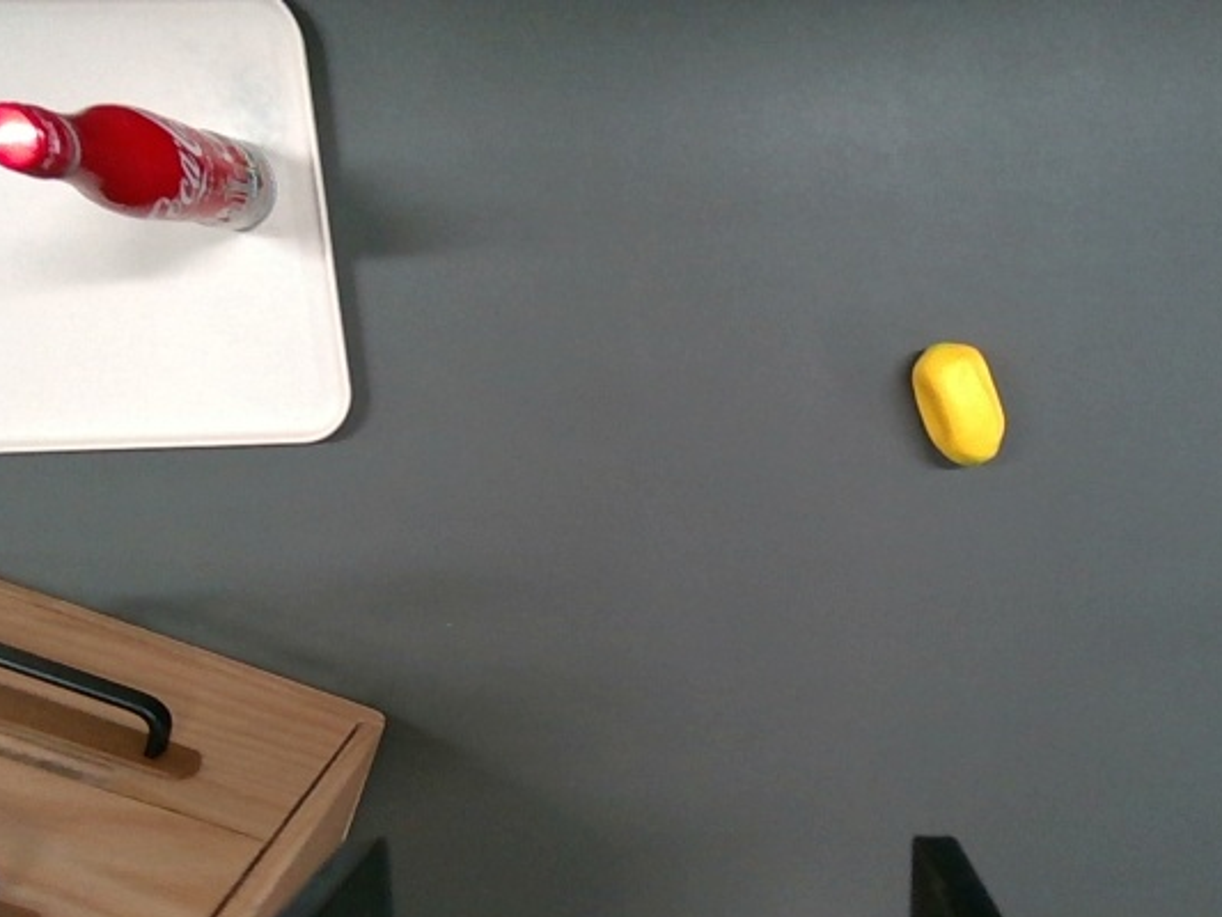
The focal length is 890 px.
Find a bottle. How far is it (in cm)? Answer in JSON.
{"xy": [127, 159], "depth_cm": 40.8}
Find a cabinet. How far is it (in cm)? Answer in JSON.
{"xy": [136, 826], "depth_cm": 45.0}
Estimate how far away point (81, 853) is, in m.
0.42
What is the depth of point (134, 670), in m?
0.56
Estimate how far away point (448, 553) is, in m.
0.61
